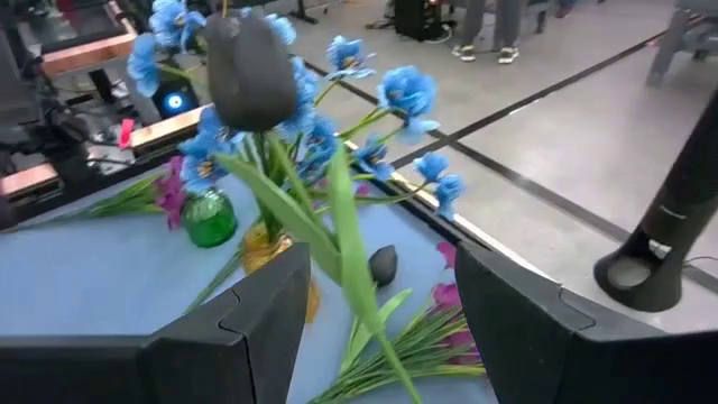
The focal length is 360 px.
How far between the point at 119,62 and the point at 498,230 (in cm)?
169.8

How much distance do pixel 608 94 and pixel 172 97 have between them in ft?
8.668

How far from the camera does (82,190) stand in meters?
0.591

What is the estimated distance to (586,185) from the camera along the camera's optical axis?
1.687 m

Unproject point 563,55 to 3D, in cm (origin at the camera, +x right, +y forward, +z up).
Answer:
(161.0, 281.1, 110.9)

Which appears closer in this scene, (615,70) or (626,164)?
(626,164)

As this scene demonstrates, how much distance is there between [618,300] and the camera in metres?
1.230

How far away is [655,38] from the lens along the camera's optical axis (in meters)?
2.877

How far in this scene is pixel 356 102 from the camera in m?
2.616

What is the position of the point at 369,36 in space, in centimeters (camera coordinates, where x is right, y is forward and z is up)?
(12.4, 371.3, 165.0)

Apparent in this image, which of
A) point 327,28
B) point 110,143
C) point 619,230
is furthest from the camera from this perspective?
point 327,28

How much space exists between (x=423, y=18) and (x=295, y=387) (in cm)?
342.8

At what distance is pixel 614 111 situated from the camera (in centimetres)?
213.4

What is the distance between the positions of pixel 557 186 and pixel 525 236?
14.76 inches

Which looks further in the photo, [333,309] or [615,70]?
[615,70]

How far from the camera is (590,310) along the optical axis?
0.066 meters

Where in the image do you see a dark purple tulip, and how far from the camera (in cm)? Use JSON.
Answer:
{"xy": [249, 70], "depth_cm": 15.0}

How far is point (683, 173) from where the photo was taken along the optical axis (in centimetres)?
98.2
